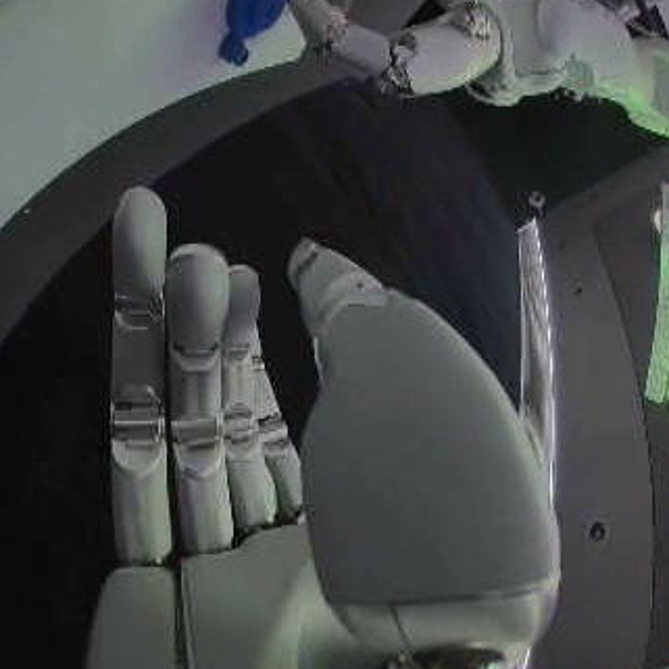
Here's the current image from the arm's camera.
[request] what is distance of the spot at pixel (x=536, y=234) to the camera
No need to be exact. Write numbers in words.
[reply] Two hundred twenty-five centimetres.
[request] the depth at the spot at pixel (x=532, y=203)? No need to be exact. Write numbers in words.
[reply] Two hundred twenty-nine centimetres.
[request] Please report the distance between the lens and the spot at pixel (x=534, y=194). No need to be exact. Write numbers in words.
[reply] Two hundred twenty-three centimetres.
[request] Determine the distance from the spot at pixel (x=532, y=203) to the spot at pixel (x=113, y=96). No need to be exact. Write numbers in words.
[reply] Three hundred fifteen centimetres.
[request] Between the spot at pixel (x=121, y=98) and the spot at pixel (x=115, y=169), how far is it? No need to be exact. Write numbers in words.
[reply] Seven centimetres.
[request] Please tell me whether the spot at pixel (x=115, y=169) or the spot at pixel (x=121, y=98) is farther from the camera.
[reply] The spot at pixel (x=115, y=169).
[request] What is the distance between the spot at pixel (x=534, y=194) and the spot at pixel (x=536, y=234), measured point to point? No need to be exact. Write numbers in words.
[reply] Thirty-two centimetres.
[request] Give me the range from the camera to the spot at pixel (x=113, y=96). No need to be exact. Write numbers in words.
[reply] Twelve centimetres.
